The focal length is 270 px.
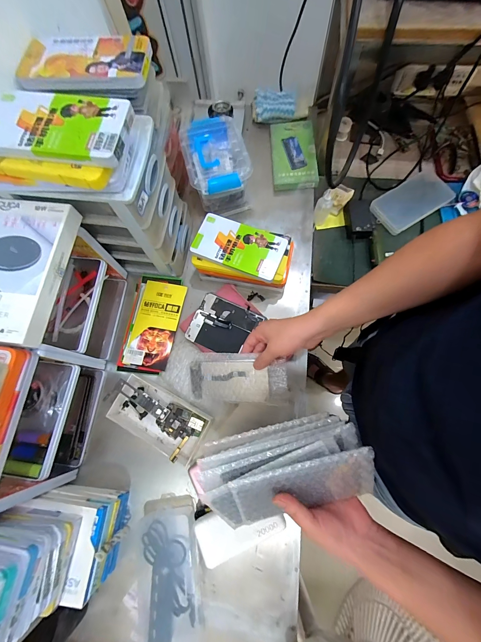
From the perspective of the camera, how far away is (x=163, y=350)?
0.561m

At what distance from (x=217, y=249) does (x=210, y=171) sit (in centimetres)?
16.7

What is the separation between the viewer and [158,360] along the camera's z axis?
0.556 m

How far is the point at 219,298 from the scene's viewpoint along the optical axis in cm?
57.4

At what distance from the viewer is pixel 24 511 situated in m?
0.395

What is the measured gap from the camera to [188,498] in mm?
495

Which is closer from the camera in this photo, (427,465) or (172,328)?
(427,465)

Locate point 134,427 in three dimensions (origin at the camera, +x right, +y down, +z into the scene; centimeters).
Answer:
(-20.1, 20.2, 51.4)

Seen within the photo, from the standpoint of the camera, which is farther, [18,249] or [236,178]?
[236,178]

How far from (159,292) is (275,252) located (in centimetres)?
26.4

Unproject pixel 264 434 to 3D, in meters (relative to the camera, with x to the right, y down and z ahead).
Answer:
(0.030, 0.144, 0.346)

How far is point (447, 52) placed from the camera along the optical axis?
430mm

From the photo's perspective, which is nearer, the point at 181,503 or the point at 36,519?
the point at 36,519

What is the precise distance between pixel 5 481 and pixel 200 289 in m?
0.456

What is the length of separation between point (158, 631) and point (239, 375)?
40.7 centimetres

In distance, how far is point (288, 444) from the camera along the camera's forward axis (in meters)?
0.331

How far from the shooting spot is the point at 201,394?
0.507 metres

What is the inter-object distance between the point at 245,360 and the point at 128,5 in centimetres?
147.4

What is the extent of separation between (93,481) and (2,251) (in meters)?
0.422

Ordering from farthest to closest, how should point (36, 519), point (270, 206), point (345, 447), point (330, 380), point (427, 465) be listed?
point (330, 380), point (270, 206), point (36, 519), point (345, 447), point (427, 465)

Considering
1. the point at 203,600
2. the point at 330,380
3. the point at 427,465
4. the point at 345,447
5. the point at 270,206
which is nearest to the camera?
the point at 427,465

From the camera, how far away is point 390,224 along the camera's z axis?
2.095 feet

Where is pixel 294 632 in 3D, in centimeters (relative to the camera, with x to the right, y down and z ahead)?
(8.6, 49.6, 43.3)
